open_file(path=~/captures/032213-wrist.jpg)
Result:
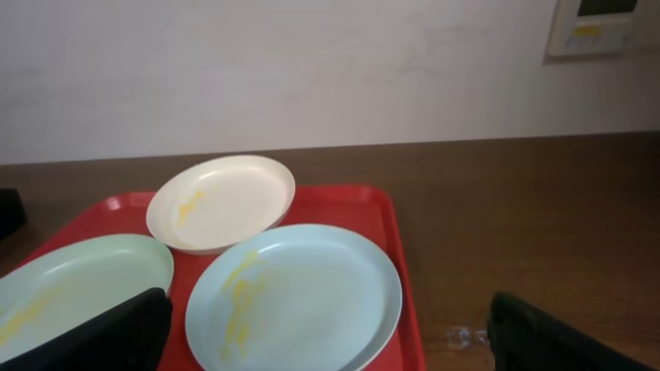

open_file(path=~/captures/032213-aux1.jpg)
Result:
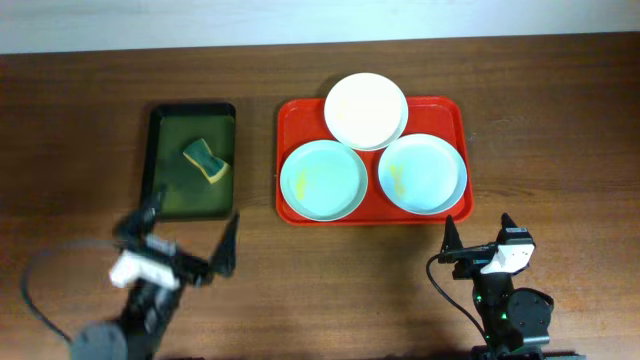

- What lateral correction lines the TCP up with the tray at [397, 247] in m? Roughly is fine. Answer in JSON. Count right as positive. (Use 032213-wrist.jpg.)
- {"right_m": 0.07}
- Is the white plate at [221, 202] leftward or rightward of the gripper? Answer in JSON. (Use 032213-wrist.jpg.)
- {"answer": "left"}
